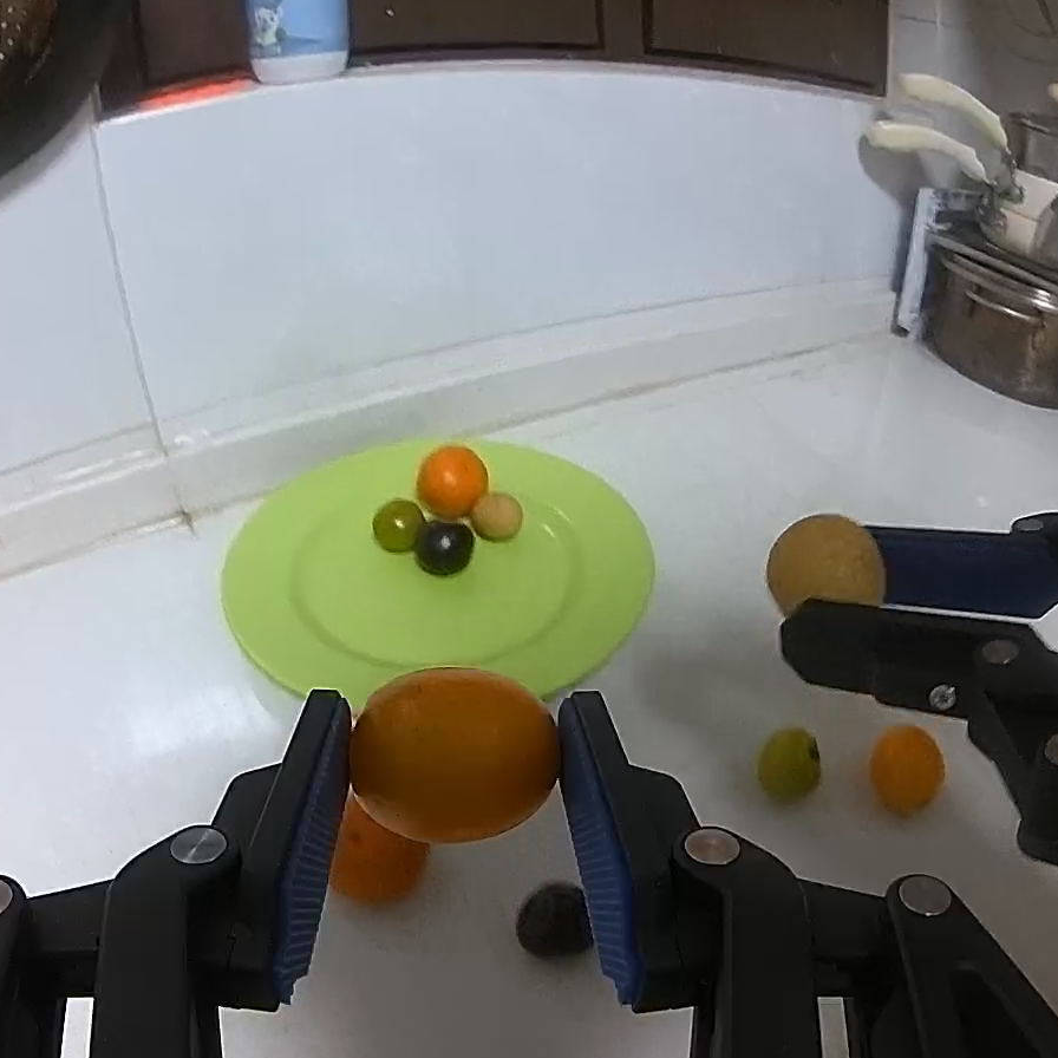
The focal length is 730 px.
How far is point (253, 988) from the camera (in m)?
0.063
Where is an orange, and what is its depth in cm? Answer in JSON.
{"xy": [457, 750], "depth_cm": 10.7}
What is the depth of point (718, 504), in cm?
41.9
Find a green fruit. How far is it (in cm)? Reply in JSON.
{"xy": [788, 762], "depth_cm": 24.4}
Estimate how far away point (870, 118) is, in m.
0.511
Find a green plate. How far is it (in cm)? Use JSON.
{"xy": [345, 635], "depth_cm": 33.7}
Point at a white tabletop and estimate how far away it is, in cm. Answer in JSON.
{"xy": [85, 671], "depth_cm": 32.9}
